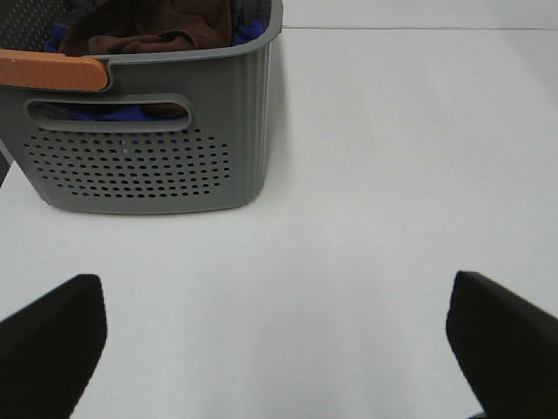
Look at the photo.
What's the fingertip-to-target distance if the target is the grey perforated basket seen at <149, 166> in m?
~0.288 m
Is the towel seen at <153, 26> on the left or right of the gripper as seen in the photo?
Left
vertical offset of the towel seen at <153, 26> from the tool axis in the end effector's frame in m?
Up: 0.072 m
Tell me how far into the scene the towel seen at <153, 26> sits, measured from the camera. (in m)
~0.460 m
